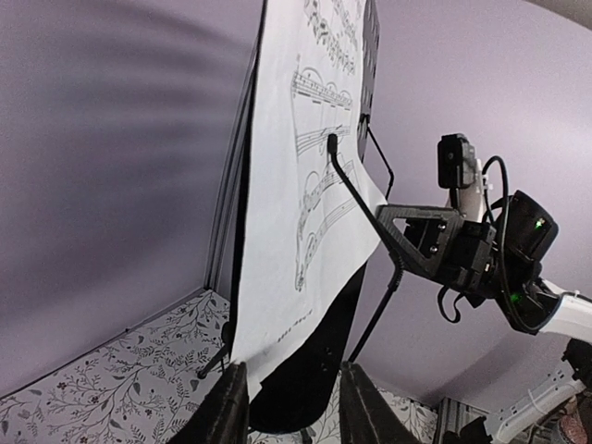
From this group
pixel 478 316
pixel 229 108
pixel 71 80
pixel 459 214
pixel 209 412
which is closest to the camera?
pixel 209 412

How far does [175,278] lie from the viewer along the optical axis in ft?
2.462

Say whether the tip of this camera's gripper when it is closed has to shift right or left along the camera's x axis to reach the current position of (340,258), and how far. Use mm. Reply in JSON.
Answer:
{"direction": "right", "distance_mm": 28}

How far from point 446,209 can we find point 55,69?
0.501 meters

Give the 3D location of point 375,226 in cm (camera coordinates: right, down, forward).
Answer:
(6.2, 0.6, 23.4)

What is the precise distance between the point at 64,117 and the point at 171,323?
52.9cm

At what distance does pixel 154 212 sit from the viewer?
1.988 ft

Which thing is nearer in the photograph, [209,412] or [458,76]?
[209,412]

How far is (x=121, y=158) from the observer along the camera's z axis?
1.585ft

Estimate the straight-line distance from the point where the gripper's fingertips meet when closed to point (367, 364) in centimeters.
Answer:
74.7

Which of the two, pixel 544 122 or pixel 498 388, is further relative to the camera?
pixel 498 388

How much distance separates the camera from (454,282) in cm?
24.0

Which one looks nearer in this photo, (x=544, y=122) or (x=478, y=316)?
(x=544, y=122)

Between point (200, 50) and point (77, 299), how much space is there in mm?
529

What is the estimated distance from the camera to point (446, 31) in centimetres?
50.6

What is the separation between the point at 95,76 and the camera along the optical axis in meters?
0.373

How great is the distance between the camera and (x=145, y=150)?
525mm

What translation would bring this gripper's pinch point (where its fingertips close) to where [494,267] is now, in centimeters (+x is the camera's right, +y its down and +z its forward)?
(20.8, 0.0, 18.4)

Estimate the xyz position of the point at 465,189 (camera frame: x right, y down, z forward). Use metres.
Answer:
(0.169, -0.028, 0.277)

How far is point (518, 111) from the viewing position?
1.576 ft

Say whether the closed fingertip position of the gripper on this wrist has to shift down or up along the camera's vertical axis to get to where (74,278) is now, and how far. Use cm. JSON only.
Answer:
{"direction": "down", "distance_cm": 5.8}

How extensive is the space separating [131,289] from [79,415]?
0.297 meters

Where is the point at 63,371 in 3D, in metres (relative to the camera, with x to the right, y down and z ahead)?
(-0.456, 0.305, 0.458)

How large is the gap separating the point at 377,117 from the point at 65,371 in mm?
821

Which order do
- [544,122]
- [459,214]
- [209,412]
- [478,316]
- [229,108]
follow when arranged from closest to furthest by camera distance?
[209,412] → [459,214] → [544,122] → [478,316] → [229,108]

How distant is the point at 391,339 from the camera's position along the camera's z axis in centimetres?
69.4

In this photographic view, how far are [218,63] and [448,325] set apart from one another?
76.2cm
